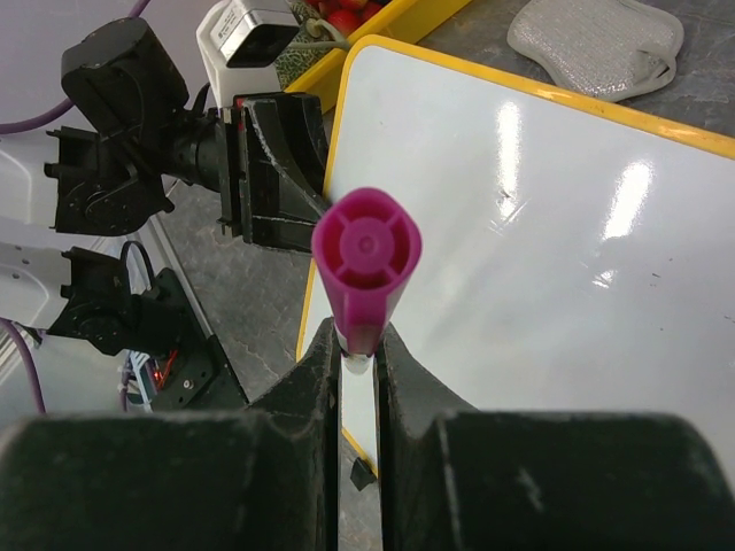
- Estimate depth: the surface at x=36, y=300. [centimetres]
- 39.4 centimetres
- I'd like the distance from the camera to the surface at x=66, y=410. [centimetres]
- 63.6 centimetres
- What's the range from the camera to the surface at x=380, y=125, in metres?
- 0.261 metres
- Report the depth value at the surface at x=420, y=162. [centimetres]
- 24.5 centimetres
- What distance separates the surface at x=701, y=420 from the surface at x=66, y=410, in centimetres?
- 74.1 centimetres
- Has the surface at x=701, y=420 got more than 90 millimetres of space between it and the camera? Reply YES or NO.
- YES
